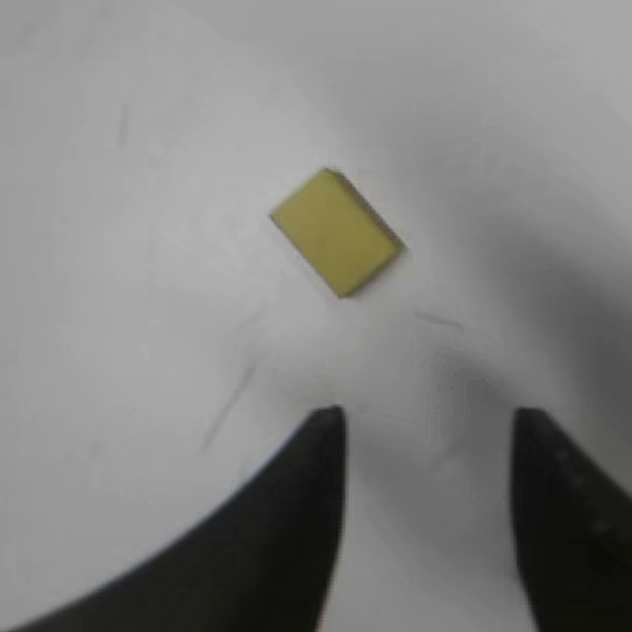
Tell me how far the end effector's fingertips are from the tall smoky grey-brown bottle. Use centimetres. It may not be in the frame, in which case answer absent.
absent
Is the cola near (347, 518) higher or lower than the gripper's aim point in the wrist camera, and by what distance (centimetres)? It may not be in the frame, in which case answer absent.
absent
